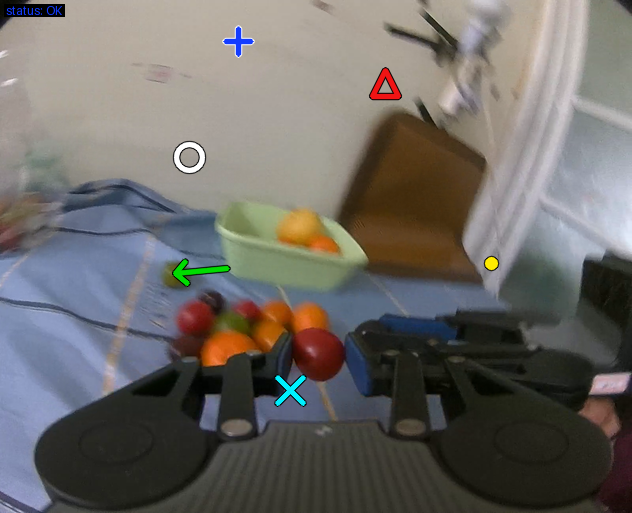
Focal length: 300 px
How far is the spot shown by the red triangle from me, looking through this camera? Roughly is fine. Approximately 43 cm.
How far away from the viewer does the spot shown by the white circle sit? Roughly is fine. Approximately 38 cm.
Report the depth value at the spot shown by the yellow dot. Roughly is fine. Approximately 69 cm.
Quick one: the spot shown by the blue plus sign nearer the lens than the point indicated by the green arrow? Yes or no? No.
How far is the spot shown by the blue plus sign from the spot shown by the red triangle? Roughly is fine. Approximately 26 cm.
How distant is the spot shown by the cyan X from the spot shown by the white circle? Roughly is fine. Approximately 36 cm.
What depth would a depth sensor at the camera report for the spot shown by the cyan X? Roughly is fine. Approximately 21 cm.
